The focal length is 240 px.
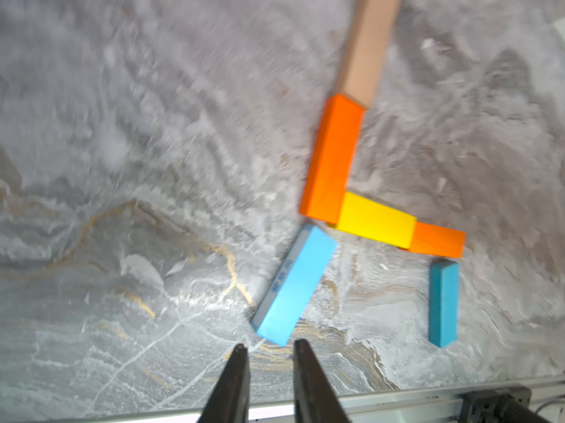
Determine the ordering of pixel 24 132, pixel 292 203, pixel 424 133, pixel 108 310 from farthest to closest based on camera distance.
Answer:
pixel 424 133, pixel 292 203, pixel 108 310, pixel 24 132

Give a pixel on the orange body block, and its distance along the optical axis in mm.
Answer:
[438,240], 249 mm

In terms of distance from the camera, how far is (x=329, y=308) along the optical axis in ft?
0.695

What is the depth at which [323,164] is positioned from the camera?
7.03 inches

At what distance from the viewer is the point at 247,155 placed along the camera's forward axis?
166 mm

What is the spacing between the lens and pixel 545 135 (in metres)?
0.362

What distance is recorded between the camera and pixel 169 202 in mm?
146

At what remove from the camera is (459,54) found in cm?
25.9

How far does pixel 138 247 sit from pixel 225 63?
0.123m

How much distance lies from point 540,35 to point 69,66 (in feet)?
1.669

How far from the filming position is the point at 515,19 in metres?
0.297

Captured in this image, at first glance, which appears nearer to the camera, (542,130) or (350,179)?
(350,179)

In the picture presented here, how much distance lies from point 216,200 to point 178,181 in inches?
1.04

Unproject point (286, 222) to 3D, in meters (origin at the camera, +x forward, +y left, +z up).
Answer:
(0.185, -0.002, -0.009)

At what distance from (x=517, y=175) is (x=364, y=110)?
0.292 meters

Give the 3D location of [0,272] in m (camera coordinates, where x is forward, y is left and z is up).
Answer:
(0.113, 0.144, -0.029)

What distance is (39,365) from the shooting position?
0.123 meters

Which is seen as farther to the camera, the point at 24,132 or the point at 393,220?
the point at 393,220

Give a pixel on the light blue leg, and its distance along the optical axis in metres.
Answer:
[294,286], 0.177 metres
